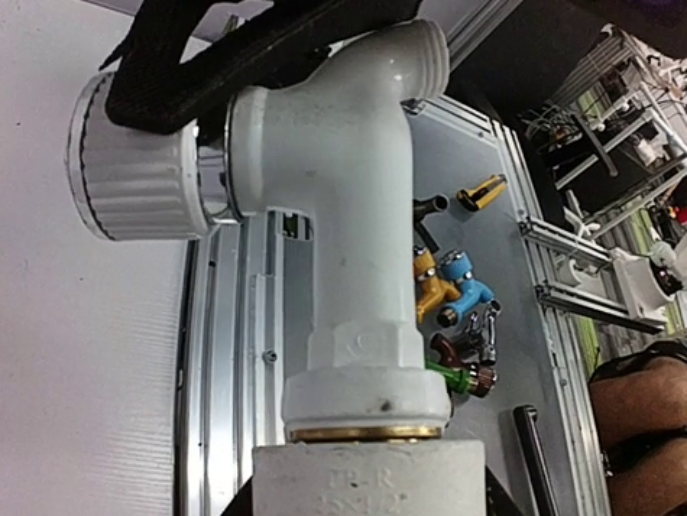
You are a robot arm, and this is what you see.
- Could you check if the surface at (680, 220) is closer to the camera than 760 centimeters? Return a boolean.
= True
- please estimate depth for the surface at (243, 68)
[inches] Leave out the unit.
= 3.4
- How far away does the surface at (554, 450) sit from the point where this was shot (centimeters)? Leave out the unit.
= 58.7
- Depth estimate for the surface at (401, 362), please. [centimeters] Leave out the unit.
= 7.4
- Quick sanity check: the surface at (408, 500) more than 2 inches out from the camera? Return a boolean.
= True
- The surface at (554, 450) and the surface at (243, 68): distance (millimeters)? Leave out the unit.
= 654
